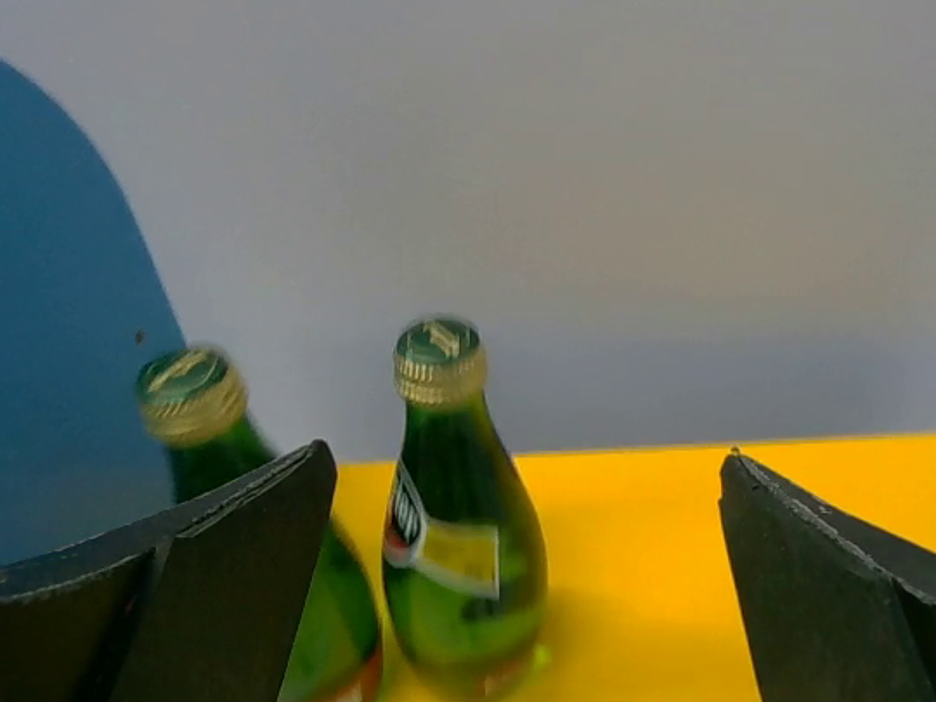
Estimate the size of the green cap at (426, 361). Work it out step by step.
Physical size ≈ 2.7 cm
Edges: (394, 361), (486, 361)
Size in the image = 486 − 394 = 92 px
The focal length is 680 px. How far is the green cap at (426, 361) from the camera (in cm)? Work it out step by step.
Distance = focal length × physical size ÷ size in the image = 680 × 2.7 ÷ 92 = 20.0 cm
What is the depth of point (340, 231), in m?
0.431
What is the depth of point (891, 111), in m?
0.385
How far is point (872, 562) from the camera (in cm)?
8.6
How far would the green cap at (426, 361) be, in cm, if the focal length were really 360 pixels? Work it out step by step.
Distance = focal length × physical size ÷ size in the image = 360 × 2.7 ÷ 92 = 10.6 cm
